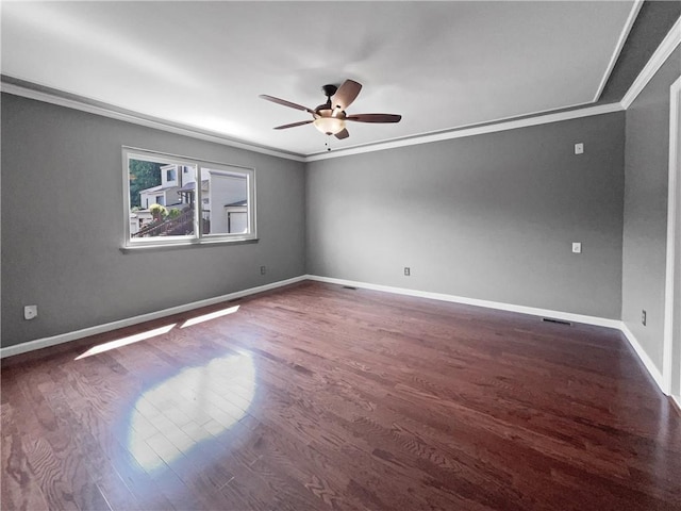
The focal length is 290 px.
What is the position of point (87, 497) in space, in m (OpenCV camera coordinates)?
(-1.13, 1.08, 1.29)

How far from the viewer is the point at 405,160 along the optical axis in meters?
4.65

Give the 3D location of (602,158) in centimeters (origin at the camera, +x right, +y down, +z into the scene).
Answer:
(292, -108, 323)

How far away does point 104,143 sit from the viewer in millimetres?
3184

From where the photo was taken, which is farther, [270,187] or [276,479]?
[270,187]

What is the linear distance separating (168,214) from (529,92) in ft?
14.6

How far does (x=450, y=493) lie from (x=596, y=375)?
1810 millimetres

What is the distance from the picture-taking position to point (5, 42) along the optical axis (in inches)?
77.3

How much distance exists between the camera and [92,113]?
10.1 ft

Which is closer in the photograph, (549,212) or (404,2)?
(404,2)

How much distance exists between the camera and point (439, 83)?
267cm

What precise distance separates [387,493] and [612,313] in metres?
3.48

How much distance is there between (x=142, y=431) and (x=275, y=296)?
305 centimetres

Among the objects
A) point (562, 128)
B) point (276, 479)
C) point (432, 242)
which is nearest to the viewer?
point (276, 479)

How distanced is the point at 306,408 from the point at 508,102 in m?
3.55

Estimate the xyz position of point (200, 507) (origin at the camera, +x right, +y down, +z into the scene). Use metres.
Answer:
(-0.60, 1.08, 1.24)

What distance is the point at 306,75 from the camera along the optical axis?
8.15 ft

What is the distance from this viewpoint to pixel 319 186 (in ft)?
18.6

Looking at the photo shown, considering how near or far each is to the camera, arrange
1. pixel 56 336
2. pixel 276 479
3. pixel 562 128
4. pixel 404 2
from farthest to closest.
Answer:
pixel 562 128 > pixel 56 336 > pixel 404 2 > pixel 276 479

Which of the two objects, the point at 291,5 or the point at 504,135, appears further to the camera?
the point at 504,135

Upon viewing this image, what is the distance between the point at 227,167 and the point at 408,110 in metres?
2.79

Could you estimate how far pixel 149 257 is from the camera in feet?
11.9

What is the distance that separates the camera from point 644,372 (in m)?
2.30
